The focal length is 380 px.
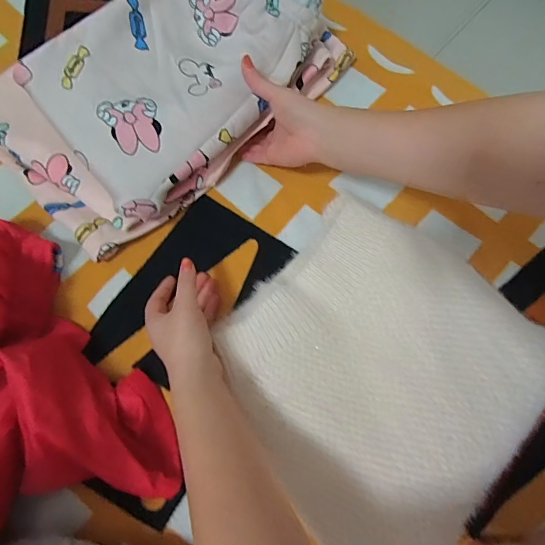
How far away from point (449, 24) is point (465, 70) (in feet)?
0.538

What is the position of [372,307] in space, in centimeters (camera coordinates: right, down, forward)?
(9.9, 3.5, 37.0)

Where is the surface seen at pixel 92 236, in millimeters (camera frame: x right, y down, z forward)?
(-200, -40, 430)

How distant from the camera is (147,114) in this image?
0.416 meters

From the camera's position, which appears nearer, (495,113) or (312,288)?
(495,113)

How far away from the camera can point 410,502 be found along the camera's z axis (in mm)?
301

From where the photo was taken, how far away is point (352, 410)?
33.4 centimetres

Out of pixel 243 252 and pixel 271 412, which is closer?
pixel 271 412

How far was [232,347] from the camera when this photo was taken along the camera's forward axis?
0.369 meters

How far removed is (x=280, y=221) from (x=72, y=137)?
243 mm

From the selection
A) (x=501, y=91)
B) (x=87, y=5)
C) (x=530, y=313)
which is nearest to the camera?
(x=530, y=313)

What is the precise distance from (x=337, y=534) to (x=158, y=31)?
54.1 centimetres

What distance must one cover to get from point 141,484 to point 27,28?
2.007 ft

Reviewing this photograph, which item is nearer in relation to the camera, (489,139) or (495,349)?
(489,139)

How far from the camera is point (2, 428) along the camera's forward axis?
0.347 meters

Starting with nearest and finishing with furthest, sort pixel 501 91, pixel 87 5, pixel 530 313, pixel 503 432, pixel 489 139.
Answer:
pixel 489 139
pixel 503 432
pixel 530 313
pixel 87 5
pixel 501 91

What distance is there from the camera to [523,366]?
33.4 cm

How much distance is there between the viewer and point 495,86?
131.3cm

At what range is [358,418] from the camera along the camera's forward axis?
0.331m

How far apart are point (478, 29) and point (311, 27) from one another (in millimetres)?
1198

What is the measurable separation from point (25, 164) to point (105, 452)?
1.110ft

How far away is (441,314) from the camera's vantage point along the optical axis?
35.0cm

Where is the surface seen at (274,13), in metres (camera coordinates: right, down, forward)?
(0.004, -0.286, 0.416)
